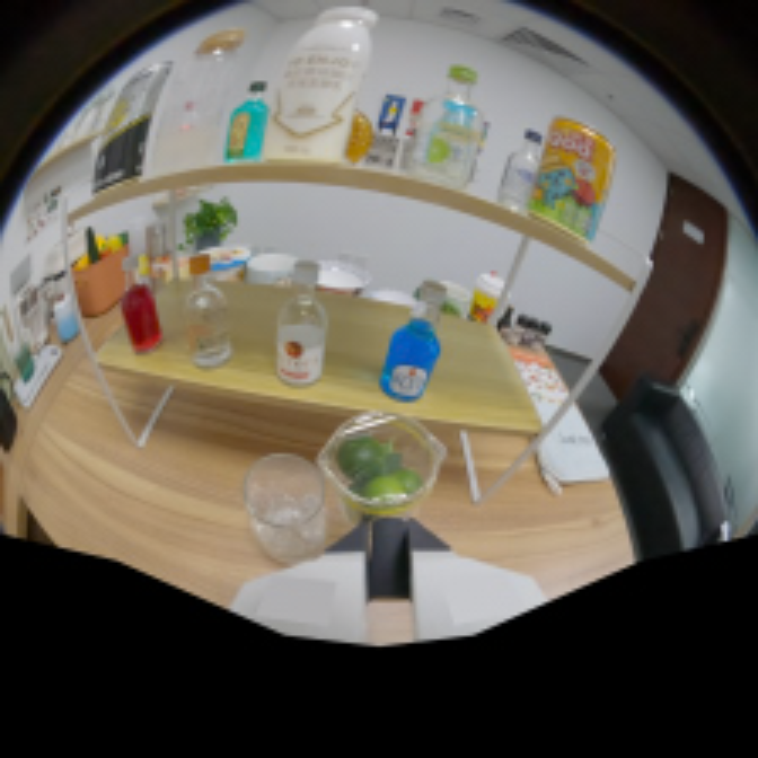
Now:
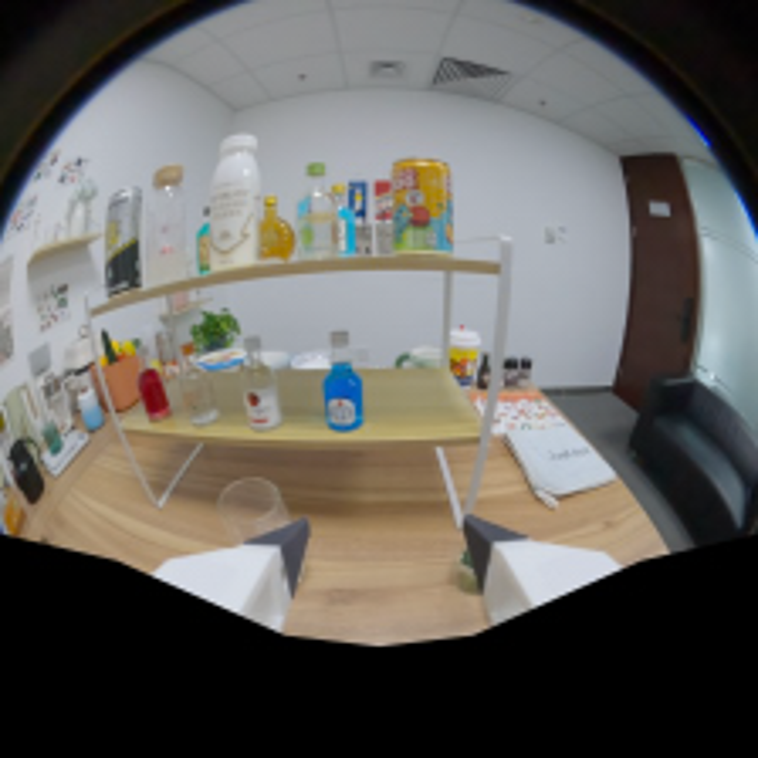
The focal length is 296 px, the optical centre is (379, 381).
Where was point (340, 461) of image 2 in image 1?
hidden
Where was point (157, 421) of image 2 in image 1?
[145, 353]
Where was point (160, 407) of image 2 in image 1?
[150, 337]
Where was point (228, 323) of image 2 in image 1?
[226, 214]
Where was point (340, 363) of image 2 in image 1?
[419, 320]
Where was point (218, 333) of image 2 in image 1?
[214, 224]
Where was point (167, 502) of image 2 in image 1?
[148, 440]
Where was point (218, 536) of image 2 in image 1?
[213, 490]
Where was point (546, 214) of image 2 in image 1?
hidden
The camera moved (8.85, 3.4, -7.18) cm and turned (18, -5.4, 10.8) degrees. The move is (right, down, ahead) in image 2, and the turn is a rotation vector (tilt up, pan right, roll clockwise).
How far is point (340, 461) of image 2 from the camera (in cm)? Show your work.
Match in image 1: hidden, so can't triangulate
Estimated depth ≈ 49.7 cm
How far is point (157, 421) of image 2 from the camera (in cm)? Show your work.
Match in image 1: (145, 353)
Lens distortion: too large to triangulate
Estimated depth ≈ 30.7 cm
